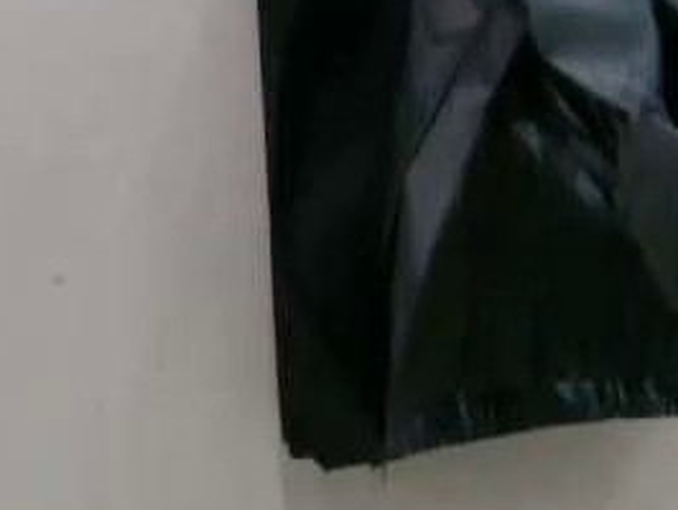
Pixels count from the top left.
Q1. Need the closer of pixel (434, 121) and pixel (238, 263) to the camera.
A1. Pixel (434, 121)

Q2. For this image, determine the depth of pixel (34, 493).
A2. About 21 inches

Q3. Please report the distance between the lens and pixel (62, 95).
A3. About 20 inches

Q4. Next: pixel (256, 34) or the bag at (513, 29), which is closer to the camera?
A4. The bag at (513, 29)

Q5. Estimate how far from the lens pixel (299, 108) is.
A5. About 19 inches

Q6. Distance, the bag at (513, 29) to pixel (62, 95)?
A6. About 11 inches

